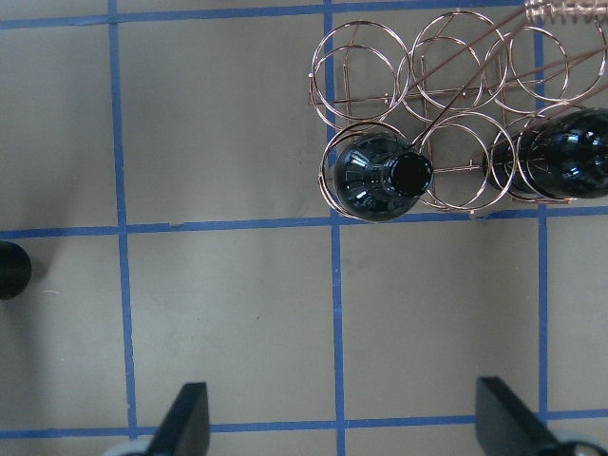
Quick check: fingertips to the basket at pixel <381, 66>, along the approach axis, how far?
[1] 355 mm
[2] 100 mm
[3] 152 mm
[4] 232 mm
1

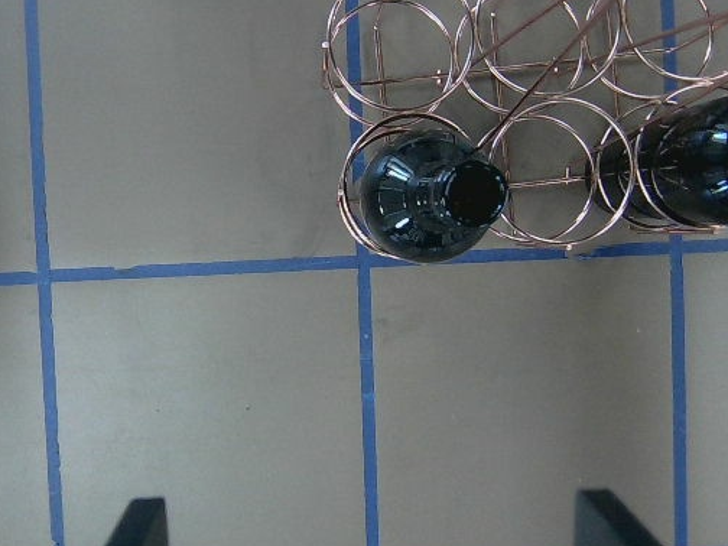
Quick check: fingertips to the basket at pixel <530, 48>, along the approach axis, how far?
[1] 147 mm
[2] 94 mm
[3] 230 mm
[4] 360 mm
4

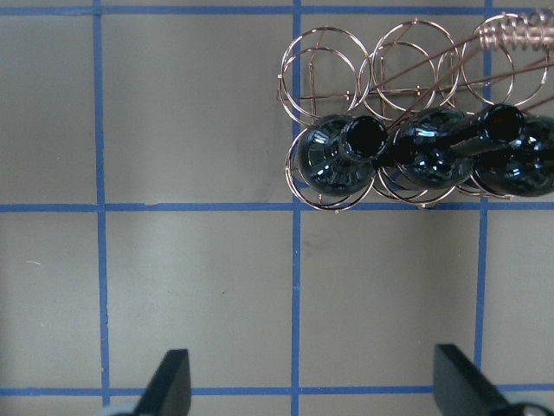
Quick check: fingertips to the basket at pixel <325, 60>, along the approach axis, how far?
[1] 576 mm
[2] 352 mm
2

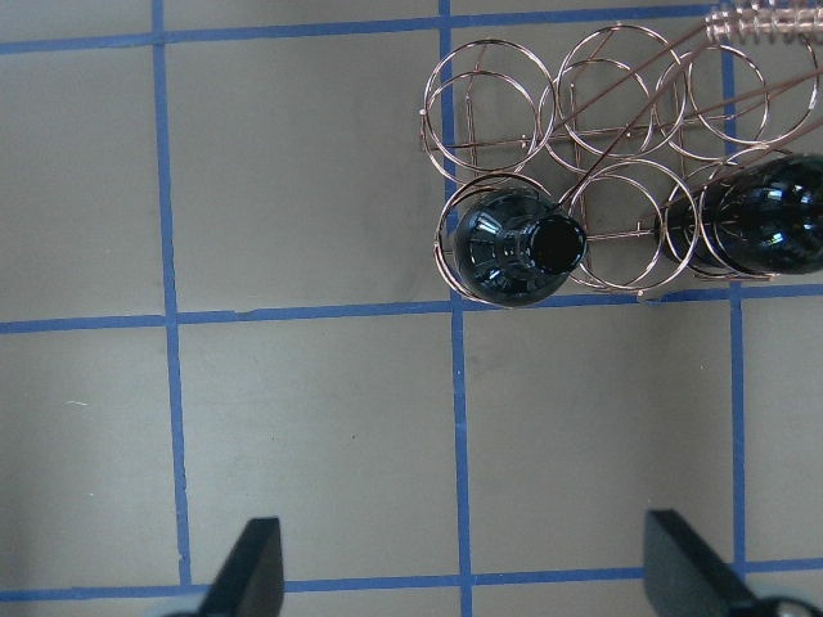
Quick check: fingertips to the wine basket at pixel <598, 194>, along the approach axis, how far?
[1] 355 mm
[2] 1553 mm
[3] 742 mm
1

